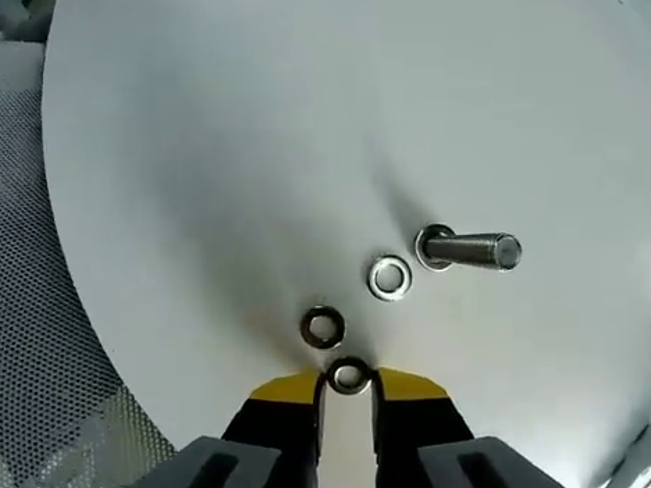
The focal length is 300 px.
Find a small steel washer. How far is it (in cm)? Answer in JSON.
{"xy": [386, 262], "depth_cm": 12.1}
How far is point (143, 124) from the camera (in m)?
0.12
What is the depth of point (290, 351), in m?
0.12
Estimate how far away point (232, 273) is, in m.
0.12
